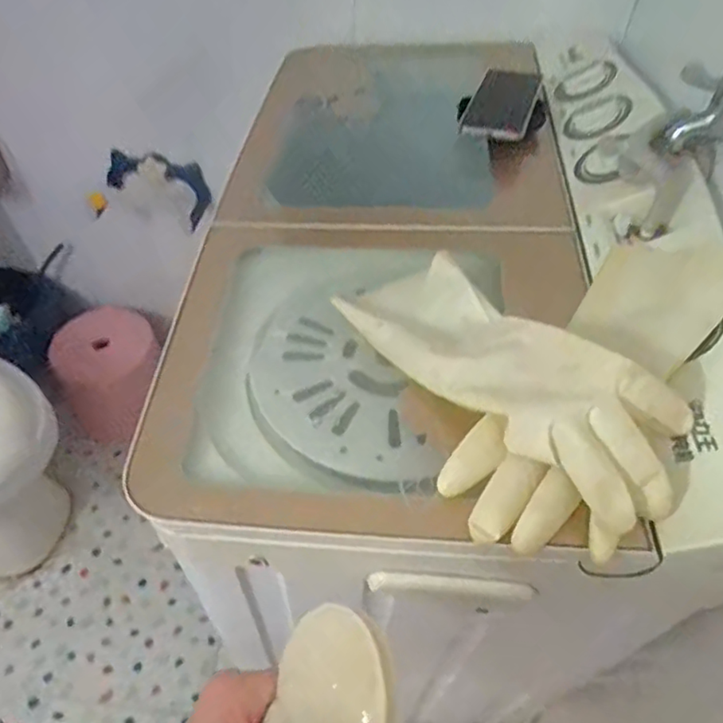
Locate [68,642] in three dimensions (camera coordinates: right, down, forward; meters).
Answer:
(-0.601, 0.576, 1.207)

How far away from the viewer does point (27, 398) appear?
106.0cm

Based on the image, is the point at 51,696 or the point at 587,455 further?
the point at 51,696

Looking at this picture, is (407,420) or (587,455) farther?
(407,420)

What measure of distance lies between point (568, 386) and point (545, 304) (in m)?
0.41

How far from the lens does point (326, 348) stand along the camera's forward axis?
0.56m

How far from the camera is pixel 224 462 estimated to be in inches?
18.77

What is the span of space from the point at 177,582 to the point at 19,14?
1.08 meters

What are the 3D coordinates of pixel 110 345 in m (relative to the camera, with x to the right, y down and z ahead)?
(-0.632, -0.041, 1.479)

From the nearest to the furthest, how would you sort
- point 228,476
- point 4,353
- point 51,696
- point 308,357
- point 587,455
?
point 587,455
point 228,476
point 308,357
point 51,696
point 4,353

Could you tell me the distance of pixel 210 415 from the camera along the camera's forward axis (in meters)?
0.51

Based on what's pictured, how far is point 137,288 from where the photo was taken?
159.8 cm

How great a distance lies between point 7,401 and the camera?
3.421 feet

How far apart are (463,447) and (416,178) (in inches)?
22.26

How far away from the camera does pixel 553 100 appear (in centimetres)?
79.0

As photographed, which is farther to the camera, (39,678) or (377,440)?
(39,678)

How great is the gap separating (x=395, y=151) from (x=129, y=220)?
79.7 centimetres

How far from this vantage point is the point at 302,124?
80.2 cm

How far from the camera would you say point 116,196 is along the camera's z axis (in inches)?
50.83

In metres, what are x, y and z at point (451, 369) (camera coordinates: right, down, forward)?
(0.072, 0.007, 0.470)

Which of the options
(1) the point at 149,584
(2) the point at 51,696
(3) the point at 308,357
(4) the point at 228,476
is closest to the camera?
(4) the point at 228,476

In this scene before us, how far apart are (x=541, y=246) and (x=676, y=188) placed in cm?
19.8

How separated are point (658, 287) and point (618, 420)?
165mm
